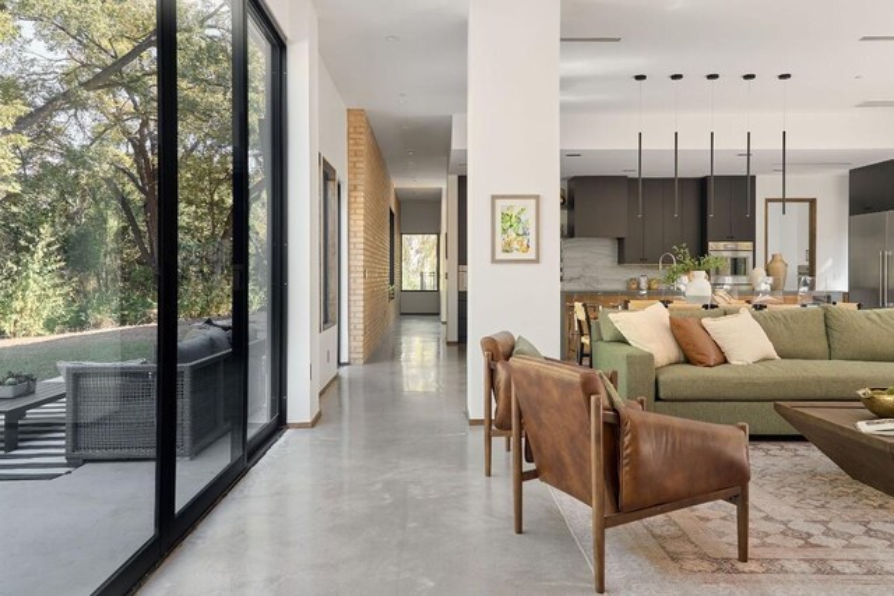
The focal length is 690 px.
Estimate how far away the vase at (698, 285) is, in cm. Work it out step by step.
Endpoints: (698, 270), (698, 303)
Real size ≈ 31.3 cm
Size in the image = 303 - 270 = 33 px
Distance = focal length * real size / size in the image = 690 * 31.3 / 33 = 654.5 cm
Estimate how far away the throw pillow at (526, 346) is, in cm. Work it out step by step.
Endpoints: (512, 354), (542, 355)
Real size ≈ 15.6 cm
Size in the image = sqrt((542 - 512)^2 + (355 - 354)^2) = 30 px
Distance = focal length * real size / size in the image = 690 * 15.6 / 30 = 358.8 cm
